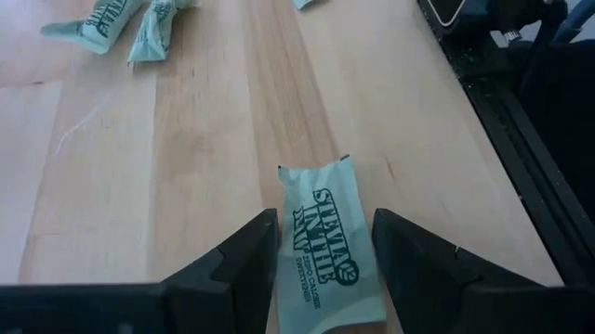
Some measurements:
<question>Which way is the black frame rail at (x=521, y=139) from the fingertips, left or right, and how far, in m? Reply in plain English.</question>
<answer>The horizontal offset in the image from the tool tip to the black frame rail at (x=521, y=139) is 0.074 m right.</answer>
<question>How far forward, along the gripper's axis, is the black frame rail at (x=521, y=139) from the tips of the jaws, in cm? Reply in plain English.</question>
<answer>Looking down the gripper's axis, the fingertips are behind the black frame rail at (x=521, y=139) by 1.5 cm.</answer>
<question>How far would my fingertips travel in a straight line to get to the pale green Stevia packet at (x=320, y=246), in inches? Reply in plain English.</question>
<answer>The straight-line distance between the gripper tips and the pale green Stevia packet at (x=320, y=246) is 0.6 in.</answer>
